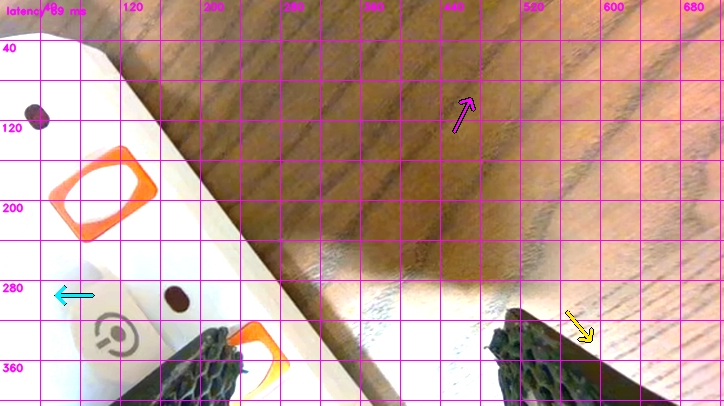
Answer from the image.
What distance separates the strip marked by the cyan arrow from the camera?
7.6 cm
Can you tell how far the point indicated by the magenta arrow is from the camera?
11.1 cm
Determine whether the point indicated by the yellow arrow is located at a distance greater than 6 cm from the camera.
yes
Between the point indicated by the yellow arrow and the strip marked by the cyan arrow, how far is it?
12.7 cm
